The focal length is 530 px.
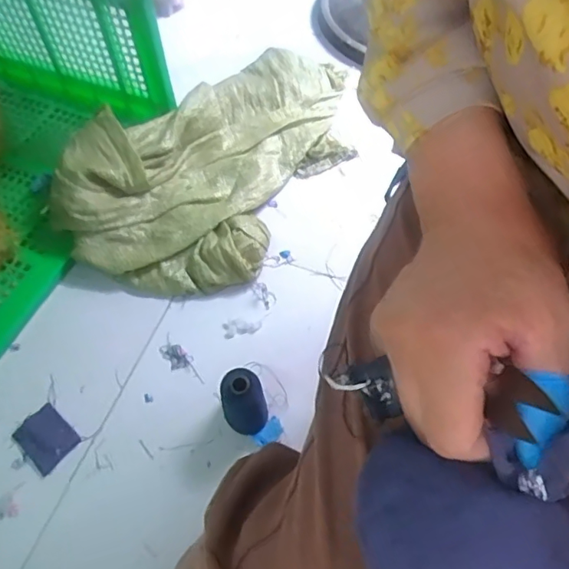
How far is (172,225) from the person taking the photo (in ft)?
2.837

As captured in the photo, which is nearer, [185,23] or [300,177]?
[300,177]

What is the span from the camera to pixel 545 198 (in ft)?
0.870

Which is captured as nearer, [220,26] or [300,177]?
[300,177]

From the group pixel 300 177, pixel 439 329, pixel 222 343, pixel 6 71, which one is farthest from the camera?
pixel 6 71

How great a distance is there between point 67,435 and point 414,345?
653 mm

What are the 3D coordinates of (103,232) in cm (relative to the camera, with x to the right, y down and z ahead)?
(-28.7, -8.3, 84.3)

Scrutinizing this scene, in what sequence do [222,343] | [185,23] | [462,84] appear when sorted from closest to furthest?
[462,84] → [222,343] → [185,23]

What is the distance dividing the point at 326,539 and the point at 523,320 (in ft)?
0.418

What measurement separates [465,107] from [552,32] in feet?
0.296

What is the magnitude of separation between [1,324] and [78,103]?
0.480 metres

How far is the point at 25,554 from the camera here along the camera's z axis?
2.190 ft

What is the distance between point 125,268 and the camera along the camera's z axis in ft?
2.742

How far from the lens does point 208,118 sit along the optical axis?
0.994 meters

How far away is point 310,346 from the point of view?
79.4 centimetres

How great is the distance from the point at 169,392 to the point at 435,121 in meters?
0.604

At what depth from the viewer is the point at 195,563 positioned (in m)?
0.583

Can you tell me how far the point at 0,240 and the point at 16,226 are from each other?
0.063 m

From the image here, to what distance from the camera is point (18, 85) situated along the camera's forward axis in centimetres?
107.2

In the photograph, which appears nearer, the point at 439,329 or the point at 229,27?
the point at 439,329

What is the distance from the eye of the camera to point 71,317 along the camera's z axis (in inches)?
32.83

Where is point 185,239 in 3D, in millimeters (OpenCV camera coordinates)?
(-160, -73, 855)

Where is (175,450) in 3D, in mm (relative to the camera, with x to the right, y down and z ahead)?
(-146, 223, 721)
